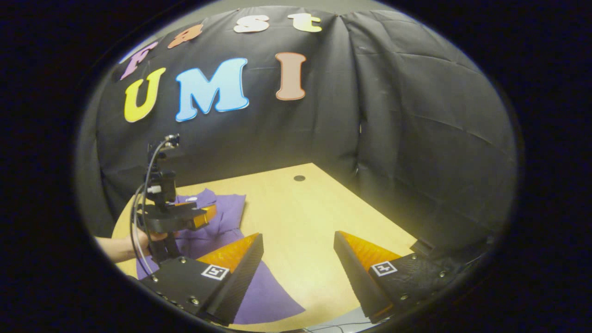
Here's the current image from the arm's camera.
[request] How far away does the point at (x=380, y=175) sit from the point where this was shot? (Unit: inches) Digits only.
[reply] 26.0
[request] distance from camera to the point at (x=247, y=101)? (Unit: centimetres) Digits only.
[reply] 54.9
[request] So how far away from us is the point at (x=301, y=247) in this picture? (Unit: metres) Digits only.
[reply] 0.320
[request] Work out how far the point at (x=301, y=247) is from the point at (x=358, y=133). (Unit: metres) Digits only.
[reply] 0.681
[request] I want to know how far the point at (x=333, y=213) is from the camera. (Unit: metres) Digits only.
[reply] 0.434
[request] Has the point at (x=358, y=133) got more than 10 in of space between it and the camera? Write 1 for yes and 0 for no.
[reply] 1
